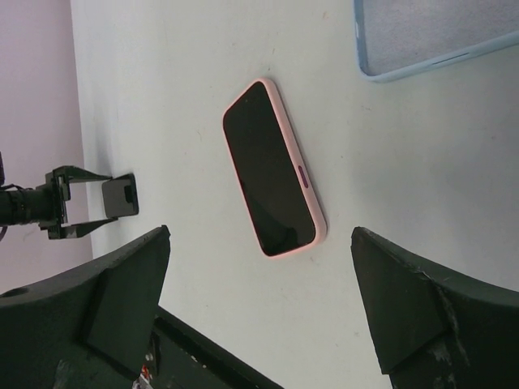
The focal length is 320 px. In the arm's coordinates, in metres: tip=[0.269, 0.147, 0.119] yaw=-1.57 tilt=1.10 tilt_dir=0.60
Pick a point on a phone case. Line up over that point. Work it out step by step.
Phone case: at (430, 32)
Where the gripper would land: (371, 214)
Offset right in the picture ≈ 0.038 m
Offset up in the picture ≈ 0.107 m
Picture right, in the arm's axes = (cos(yaw), sin(yaw)) = (cos(-1.57), sin(-1.57)) = (0.001, -1.000)
Picture up, in the arm's axes = (-sin(yaw), cos(yaw)) = (1.000, 0.001)
Move = offset right * picture right + offset up * picture up = 0.038 * (0.001, -1.000) + 0.107 * (1.000, 0.001) = (0.107, -0.038) m
New position = tip + move = (0.269, 0.147) + (0.107, -0.038) = (0.376, 0.109) m
Distance to move = sqrt(0.107^2 + (-0.038)^2) = 0.114 m
Lined up before the move (within 0.02 m)? 0.114 >= 0.02, so no
